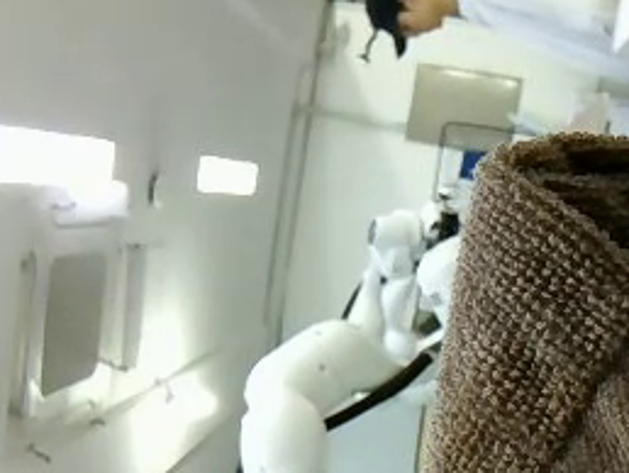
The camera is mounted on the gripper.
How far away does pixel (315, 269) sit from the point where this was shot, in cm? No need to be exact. Approximately 611 cm.
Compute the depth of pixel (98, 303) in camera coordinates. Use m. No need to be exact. Approximately 3.41 m.
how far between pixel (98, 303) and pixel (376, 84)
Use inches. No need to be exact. Approximately 128 in.
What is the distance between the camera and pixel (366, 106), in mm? Approximately 6100 mm.
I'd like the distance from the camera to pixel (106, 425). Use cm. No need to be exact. Approximately 359 cm.
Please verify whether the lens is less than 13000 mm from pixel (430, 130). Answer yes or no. Yes.
